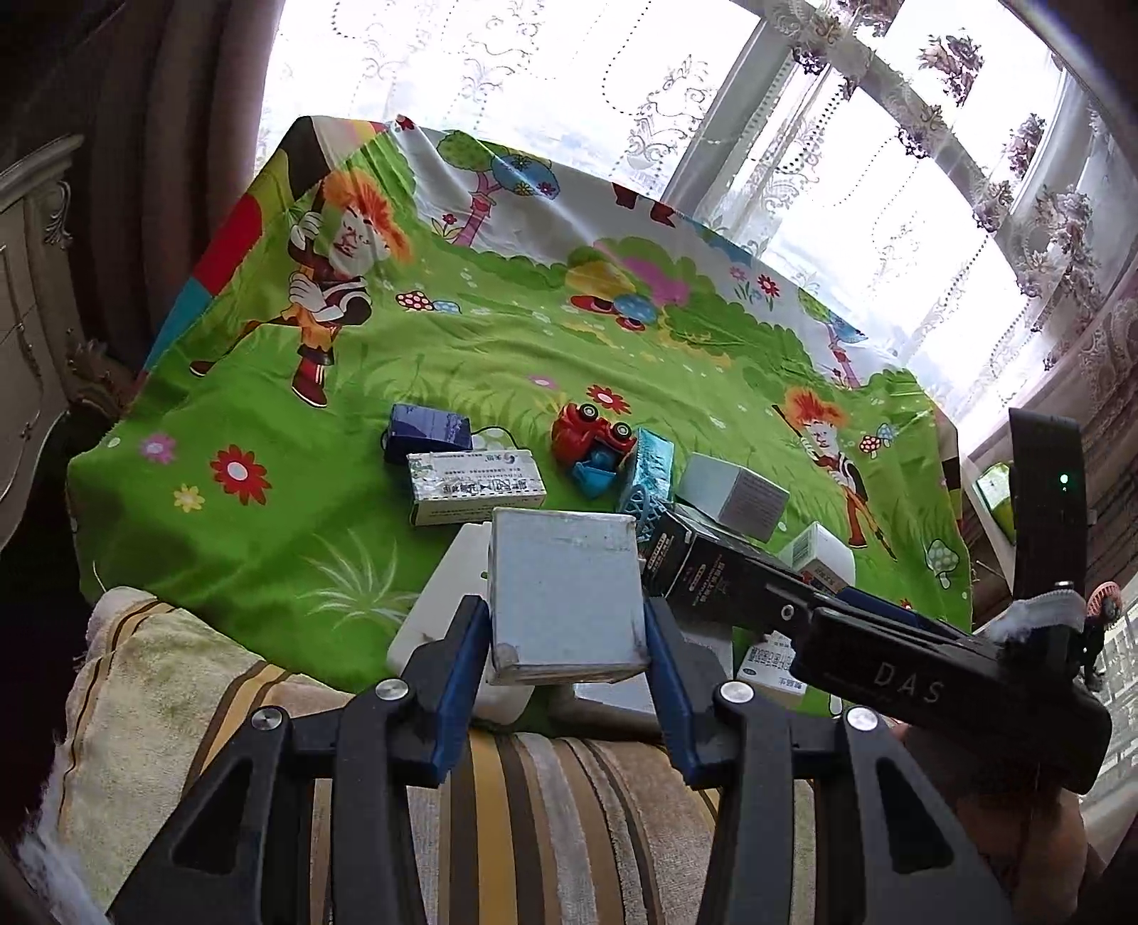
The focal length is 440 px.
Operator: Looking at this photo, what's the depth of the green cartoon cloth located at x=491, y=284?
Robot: 42.2 centimeters
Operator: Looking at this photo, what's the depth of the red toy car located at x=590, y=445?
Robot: 28.6 centimeters
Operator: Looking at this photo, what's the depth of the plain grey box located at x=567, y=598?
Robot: 10.8 centimeters
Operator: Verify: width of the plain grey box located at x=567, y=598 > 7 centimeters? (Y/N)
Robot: N
